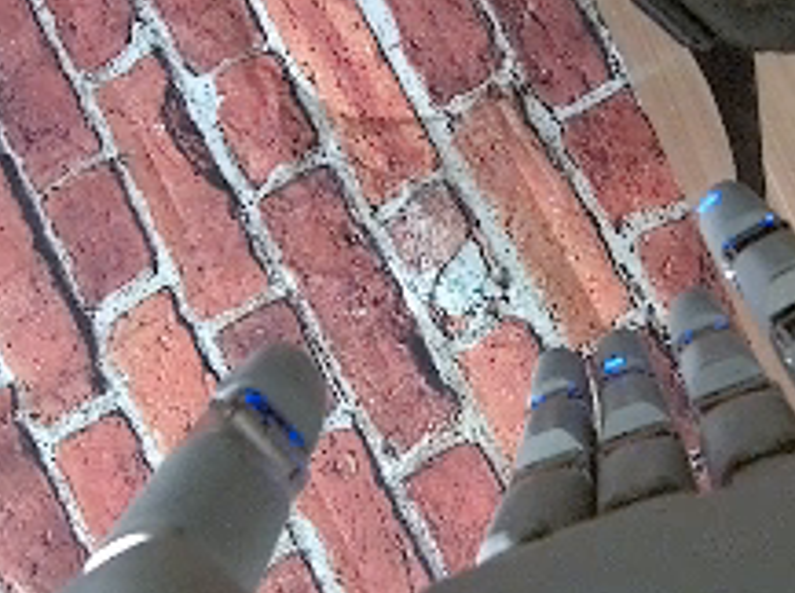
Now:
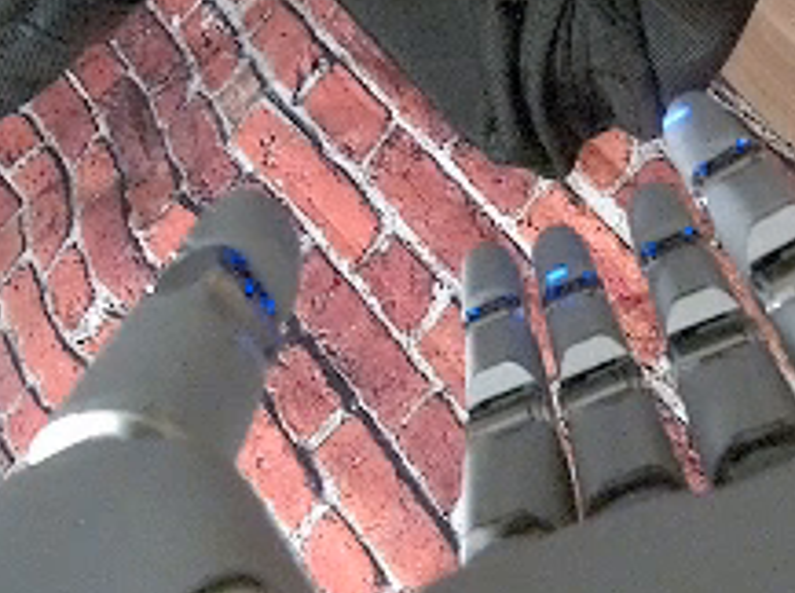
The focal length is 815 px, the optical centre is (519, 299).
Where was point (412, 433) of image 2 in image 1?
[65, 200]
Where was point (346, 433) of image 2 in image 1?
out of view
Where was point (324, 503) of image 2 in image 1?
out of view
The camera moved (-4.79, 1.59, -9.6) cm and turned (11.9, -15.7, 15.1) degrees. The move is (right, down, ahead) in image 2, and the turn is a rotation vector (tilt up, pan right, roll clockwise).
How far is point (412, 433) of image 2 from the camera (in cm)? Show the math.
Same point in image 1: (65, 200)
Lens distortion: small, but non-square pixels can throw off triangulation
Estimated depth ≈ 74.2 cm
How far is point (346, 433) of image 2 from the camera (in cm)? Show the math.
Same point in image 1: out of view, so can't triangulate
Estimated depth ≈ 76.5 cm
